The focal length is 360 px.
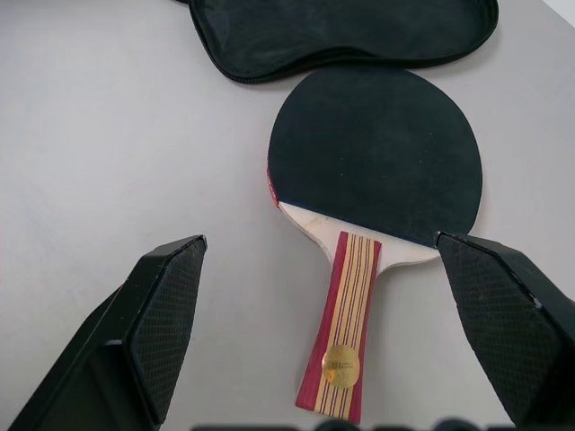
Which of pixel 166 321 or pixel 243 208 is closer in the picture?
pixel 166 321

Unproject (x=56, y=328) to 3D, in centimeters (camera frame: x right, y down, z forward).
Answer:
(-10.9, 5.5, 17.0)

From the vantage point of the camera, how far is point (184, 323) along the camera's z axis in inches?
3.40

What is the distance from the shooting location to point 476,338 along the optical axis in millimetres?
83

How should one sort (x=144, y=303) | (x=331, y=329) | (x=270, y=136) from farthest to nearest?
(x=270, y=136) → (x=331, y=329) → (x=144, y=303)

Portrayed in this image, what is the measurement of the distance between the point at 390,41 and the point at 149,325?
297 millimetres

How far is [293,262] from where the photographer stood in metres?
0.200

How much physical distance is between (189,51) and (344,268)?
0.192 metres

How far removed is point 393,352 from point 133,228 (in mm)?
154

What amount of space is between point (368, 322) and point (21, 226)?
19.3 cm

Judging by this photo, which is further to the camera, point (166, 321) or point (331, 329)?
point (331, 329)

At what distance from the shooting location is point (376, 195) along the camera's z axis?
0.215 metres

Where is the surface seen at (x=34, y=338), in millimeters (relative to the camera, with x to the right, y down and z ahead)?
(-118, 59, 167)

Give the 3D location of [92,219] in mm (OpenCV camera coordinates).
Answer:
(-104, 3, 193)

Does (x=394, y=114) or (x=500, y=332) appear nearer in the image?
(x=500, y=332)

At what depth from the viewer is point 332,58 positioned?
265mm

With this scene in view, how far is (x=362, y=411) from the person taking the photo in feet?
0.556

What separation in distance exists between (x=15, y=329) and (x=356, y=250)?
6.77 inches

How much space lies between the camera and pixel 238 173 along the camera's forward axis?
0.714 feet

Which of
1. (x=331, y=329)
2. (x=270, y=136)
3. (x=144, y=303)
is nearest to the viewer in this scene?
(x=144, y=303)

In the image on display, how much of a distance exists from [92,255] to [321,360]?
0.128m

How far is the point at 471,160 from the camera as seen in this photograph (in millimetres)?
238

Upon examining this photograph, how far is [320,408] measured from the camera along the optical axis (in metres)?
0.152
